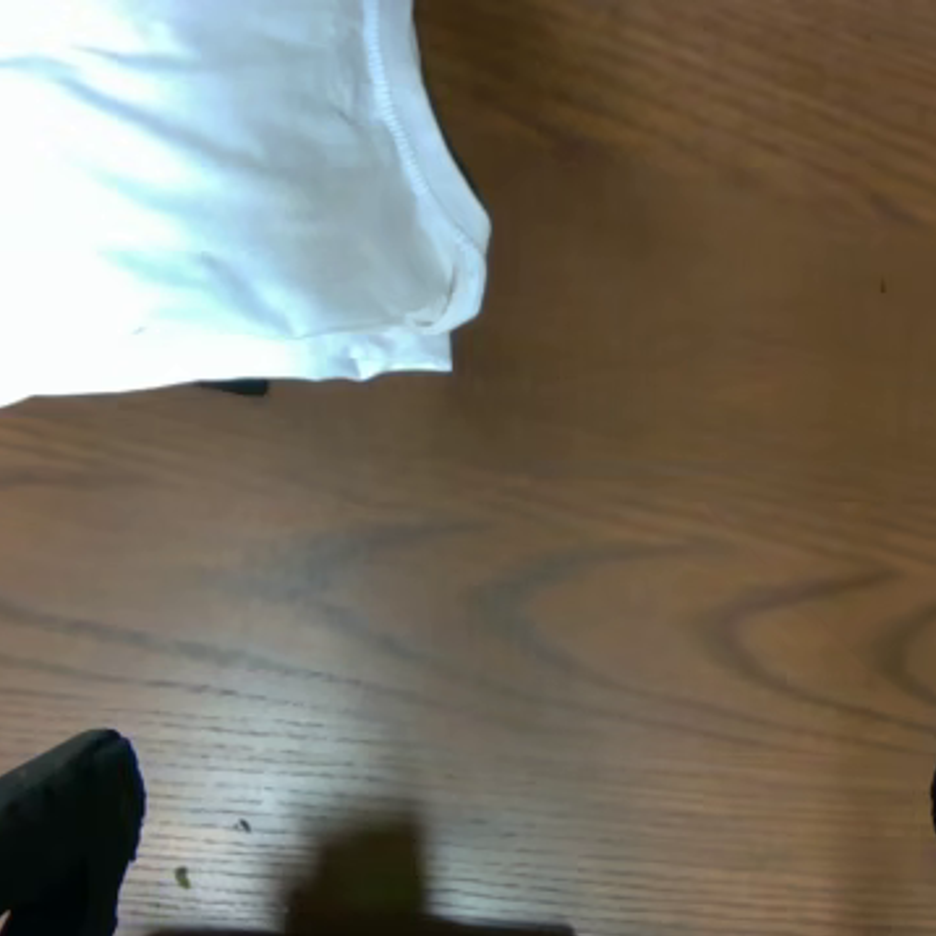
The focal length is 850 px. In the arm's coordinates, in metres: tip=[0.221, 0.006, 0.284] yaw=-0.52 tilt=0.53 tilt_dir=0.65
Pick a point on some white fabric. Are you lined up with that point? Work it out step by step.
White fabric: pixel (197, 213)
Going straight down, the gripper lands at: (393, 562)
Offset right in the image ≈ -0.074 m
Offset up in the image ≈ 0.128 m
Image right, in the arm's axes = (cos(yaw), sin(yaw)) = (cos(-0.52), sin(-0.52)) = (0.868, -0.497)
Image up, in the arm's axes = (-sin(yaw), cos(yaw)) = (0.497, 0.868)
Move = offset right * image right + offset up * image up = -0.074 * (0.868, -0.497) + 0.128 * (0.497, 0.868) = (-0.001, 0.148) m
Goal = tip + move = (0.221, 0.006) + (-0.001, 0.148) = (0.220, 0.154) m
Length of the move = sqrt((-0.001)^2 + 0.148^2) = 0.148 m
Lined up (within 0.02 m)? 0.148 >= 0.02, so no
